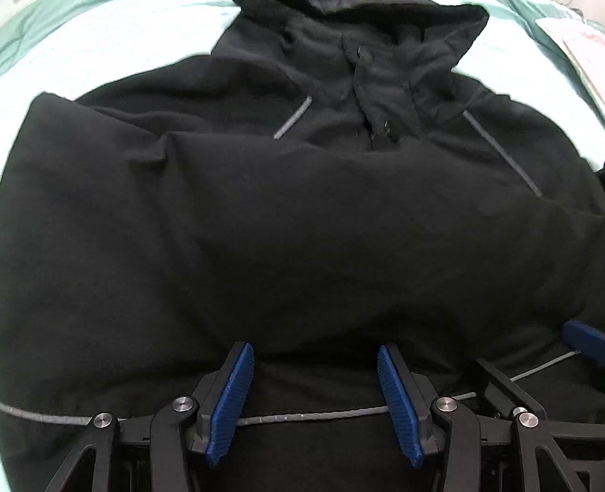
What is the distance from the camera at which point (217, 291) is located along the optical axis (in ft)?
0.34

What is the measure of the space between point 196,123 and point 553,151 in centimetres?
27.2

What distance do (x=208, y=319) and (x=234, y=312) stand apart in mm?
11

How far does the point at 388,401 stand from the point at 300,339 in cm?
3.9

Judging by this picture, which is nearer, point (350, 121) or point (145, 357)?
point (145, 357)

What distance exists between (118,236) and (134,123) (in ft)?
0.23

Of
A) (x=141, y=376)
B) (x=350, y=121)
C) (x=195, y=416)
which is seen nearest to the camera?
(x=195, y=416)

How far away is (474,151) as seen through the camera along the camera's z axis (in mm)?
160

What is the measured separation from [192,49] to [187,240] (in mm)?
228

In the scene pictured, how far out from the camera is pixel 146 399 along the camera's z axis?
0.291 feet

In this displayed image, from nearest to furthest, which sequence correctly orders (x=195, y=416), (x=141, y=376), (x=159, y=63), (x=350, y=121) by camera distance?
(x=195, y=416) < (x=141, y=376) < (x=350, y=121) < (x=159, y=63)

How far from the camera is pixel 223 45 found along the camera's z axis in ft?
0.55

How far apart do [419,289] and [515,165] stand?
0.481ft

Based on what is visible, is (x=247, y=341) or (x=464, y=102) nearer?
(x=247, y=341)

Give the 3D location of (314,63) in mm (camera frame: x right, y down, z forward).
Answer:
(6, -124, 167)

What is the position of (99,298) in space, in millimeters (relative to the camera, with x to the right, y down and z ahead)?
(-82, 19, 93)

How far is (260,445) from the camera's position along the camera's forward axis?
3.42 inches

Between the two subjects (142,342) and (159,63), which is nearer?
(142,342)

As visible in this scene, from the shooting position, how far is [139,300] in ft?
0.32

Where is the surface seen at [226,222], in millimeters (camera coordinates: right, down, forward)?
(-26, -8, 98)

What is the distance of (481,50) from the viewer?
0.921 feet

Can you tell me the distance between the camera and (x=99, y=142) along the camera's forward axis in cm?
11.5

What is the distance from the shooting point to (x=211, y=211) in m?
0.10
